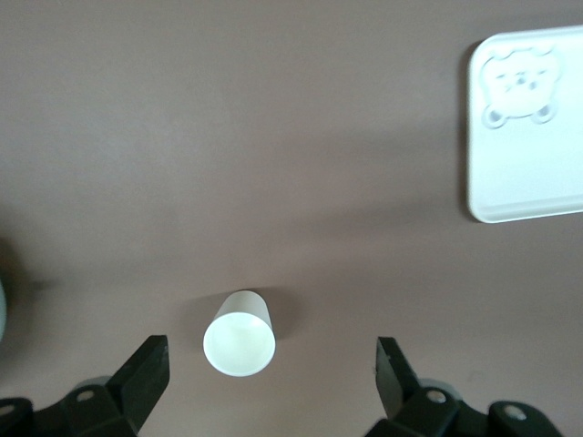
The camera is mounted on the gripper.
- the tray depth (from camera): 45 centimetres.
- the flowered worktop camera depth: Not visible.
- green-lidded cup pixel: No green-lidded cup in this image.
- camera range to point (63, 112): 39 centimetres.
